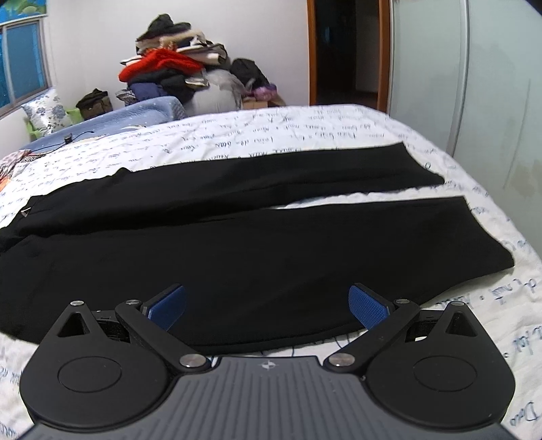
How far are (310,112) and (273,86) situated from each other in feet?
6.112

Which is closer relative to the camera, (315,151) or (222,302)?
(222,302)

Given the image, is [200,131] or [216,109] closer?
[200,131]

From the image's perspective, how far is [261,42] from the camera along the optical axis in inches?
79.26

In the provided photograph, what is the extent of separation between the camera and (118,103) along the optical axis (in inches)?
93.50

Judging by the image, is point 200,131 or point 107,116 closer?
point 200,131

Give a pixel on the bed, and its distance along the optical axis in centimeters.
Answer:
(338, 128), 51.0 centimeters

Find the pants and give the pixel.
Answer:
(217, 243)

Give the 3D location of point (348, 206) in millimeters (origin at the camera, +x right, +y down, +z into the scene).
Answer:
(88, -26, 280)

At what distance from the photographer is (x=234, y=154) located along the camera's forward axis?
43.2 cm

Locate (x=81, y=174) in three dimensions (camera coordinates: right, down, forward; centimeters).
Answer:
(-44.7, -12.9, 45.5)

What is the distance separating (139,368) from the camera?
0.046m

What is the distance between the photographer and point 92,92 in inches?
83.96

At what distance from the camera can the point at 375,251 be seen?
0.225m

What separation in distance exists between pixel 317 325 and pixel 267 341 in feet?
0.130

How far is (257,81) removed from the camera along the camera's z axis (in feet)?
6.759

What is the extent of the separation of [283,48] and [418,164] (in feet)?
7.955

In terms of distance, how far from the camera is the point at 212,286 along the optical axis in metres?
0.209

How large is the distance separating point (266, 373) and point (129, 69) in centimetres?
240.3
